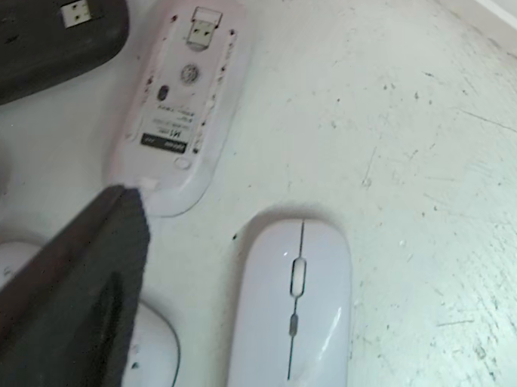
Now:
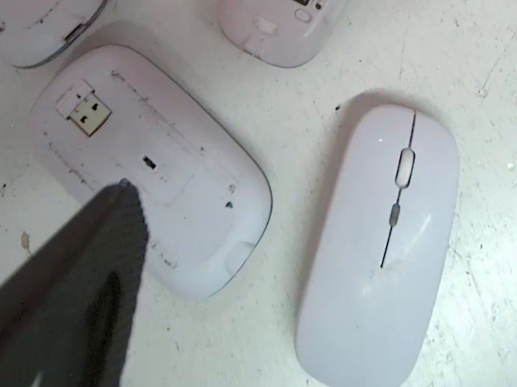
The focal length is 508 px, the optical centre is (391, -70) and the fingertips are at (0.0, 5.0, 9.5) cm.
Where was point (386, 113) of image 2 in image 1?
[276, 230]
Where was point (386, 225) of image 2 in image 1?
[287, 338]
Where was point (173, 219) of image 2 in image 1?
out of view
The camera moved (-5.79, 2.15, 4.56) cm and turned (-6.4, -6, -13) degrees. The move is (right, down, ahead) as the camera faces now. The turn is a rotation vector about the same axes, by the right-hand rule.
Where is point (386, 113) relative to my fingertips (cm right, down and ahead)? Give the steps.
Match in image 1: (276, 230)
Lens distortion: small
With the camera's turn undone = (276, 230) rotated by (6.4, 6, 13) degrees = (282, 128)
Shift in x = 282 − 386 = -104 px
Pixels from centre = 282 − 391 = -109 px
Depth = (focal length × move right − pixels from centre × move ahead) ÷ shift = (508 × (-5.79) − (-109) × 4.56) ÷ (-104) = (-2941.32 − (-497.04)) ÷ (-104) = -2444.28 ÷ (-104) = 23.5 cm
Right of the camera ≈ -0.3 cm
Down from the camera ≈ 7.9 cm
From the fingertips = (right, down, depth) − fingertips = (-0.3, 7.9, 23.5) − (0.0, 5.0, 9.5) = (-0.3, 2.9, 14.0) cm
Between the fingers? no
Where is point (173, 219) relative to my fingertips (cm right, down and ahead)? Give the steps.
Match in image 1: out of view, so can't triangulate
Depth by eye ≈ 21.2 cm
Right of the camera ≈ -9.1 cm
Down from the camera ≈ 11.3 cm
From the fingertips = (right, down, depth) − fingertips = (-9.1, 11.3, 21.2) − (0.0, 5.0, 9.5) = (-9.1, 6.3, 11.7) cm
Between the fingers? no
